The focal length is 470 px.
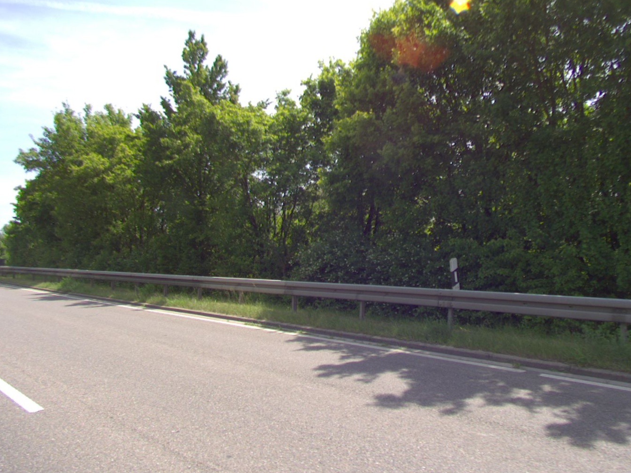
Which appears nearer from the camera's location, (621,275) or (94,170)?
(621,275)

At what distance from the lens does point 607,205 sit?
8.54m

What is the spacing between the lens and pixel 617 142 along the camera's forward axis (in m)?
8.09

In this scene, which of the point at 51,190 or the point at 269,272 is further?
the point at 51,190

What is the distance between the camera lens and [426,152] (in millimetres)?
10619

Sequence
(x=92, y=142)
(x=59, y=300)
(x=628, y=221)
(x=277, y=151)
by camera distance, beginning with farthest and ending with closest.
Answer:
(x=92, y=142)
(x=277, y=151)
(x=59, y=300)
(x=628, y=221)

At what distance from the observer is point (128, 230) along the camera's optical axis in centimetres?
2425

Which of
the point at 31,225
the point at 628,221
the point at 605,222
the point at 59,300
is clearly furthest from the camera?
the point at 31,225

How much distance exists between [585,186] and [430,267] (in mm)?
3479

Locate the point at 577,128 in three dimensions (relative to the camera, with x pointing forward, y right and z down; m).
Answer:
(8.37, 4.86, -1.95)

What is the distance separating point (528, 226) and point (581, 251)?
1.11 metres

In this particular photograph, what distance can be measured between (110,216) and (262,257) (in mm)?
12570

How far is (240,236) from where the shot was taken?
1713 centimetres

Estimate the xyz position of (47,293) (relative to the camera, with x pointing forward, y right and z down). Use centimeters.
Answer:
(1870, -1026, 213)

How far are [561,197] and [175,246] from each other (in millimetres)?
15699

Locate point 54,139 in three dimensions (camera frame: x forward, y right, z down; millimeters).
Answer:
(26694, -14238, -5169)

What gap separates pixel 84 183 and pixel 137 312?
1806 cm

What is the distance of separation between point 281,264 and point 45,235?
26987mm

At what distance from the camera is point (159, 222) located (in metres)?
22.0

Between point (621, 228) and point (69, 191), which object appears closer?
point (621, 228)

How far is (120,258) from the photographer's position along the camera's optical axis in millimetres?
25097

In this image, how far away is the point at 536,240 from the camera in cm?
925

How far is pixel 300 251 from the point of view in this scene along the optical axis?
15430 mm
